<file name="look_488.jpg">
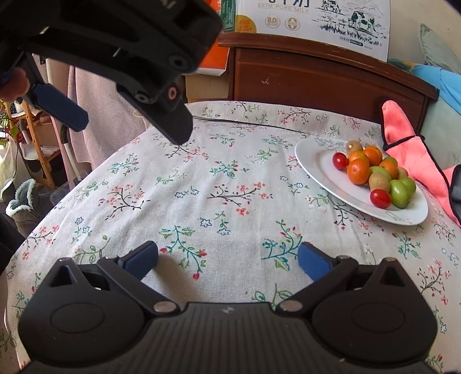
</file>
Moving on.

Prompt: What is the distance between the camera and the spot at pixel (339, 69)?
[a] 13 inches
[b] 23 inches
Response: a

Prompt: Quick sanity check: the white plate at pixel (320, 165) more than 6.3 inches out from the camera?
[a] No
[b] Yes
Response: b

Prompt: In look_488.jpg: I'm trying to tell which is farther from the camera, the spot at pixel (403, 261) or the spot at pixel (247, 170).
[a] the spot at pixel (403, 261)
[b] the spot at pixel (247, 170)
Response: b

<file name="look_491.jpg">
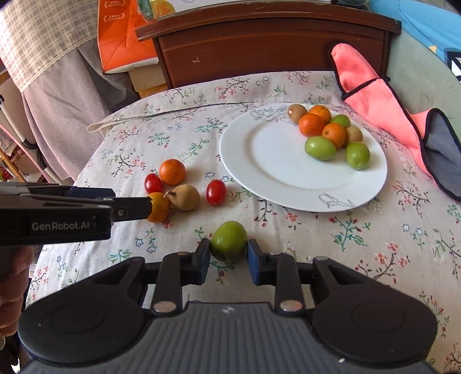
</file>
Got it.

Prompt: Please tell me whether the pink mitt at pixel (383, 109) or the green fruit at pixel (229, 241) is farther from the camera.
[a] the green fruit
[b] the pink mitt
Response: b

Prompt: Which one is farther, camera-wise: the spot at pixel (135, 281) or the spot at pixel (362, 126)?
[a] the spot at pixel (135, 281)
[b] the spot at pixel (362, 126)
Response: b

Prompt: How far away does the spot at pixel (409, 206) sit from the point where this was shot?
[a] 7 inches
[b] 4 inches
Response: a

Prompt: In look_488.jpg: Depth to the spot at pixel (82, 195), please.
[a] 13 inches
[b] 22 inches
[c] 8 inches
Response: c

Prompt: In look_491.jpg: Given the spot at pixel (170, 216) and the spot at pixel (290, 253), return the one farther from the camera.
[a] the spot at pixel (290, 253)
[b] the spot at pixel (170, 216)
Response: b

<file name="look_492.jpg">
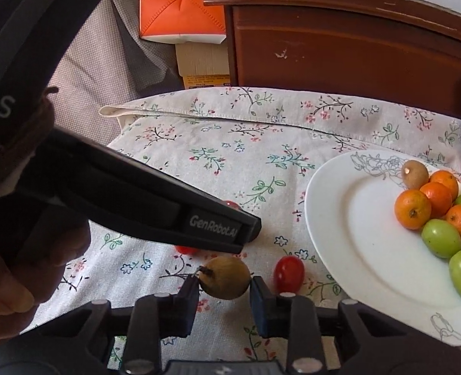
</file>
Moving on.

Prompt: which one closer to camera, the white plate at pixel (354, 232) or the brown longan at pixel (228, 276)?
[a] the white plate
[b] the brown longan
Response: b

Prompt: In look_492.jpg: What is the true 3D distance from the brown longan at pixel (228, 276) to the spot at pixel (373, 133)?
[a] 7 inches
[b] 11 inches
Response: b

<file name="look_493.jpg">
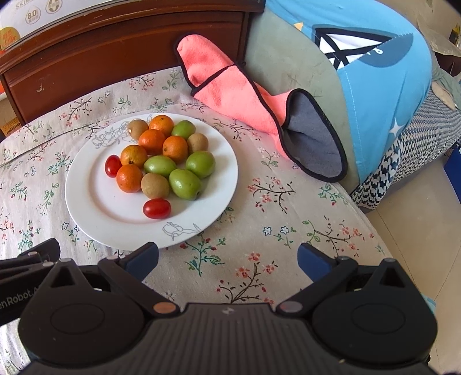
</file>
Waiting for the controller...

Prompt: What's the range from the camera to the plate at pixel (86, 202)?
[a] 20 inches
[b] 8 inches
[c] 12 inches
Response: b

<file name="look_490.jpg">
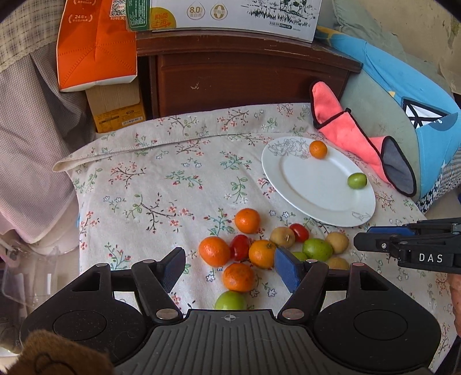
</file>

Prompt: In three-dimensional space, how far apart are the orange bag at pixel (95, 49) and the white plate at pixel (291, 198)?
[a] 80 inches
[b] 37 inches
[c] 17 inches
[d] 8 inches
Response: c

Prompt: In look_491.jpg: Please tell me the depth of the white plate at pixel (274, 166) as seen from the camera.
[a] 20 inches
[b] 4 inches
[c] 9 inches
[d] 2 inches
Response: c

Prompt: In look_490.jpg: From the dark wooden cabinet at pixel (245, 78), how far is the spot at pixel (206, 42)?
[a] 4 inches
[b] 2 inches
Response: a

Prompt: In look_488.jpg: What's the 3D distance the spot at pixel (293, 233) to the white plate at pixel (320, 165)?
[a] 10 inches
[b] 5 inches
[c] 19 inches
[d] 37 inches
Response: b

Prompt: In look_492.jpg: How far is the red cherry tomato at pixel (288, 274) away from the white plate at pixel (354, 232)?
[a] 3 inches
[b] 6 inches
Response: a

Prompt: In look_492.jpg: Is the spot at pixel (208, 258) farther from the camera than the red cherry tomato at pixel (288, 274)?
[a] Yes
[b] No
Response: a

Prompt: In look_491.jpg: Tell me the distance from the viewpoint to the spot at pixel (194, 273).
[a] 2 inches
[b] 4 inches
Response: b

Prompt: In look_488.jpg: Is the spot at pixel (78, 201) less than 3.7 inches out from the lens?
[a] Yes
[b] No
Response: b

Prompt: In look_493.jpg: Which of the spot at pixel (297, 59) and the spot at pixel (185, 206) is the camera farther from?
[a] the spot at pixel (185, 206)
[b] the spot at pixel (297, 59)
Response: b

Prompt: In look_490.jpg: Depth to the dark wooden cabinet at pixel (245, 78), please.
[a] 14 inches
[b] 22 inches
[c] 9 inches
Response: a

